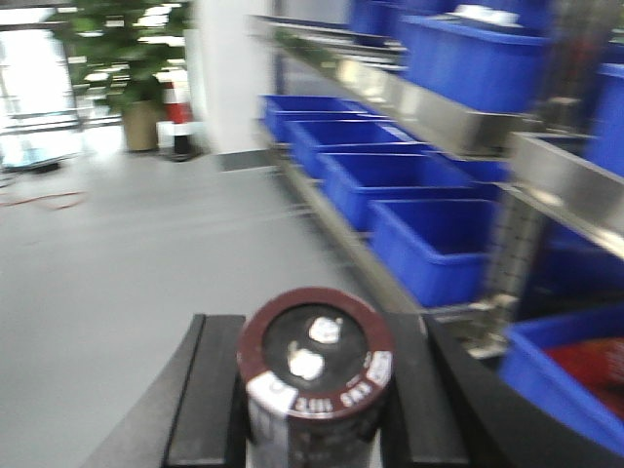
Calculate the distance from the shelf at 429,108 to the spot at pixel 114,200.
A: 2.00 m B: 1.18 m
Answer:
A
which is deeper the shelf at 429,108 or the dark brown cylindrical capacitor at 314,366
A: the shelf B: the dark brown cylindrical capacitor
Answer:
A
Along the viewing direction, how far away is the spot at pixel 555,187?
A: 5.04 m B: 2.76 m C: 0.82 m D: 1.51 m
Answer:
C
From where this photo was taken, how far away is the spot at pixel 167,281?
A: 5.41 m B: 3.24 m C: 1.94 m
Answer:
C
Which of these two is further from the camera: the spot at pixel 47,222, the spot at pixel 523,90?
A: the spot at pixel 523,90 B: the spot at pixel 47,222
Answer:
B
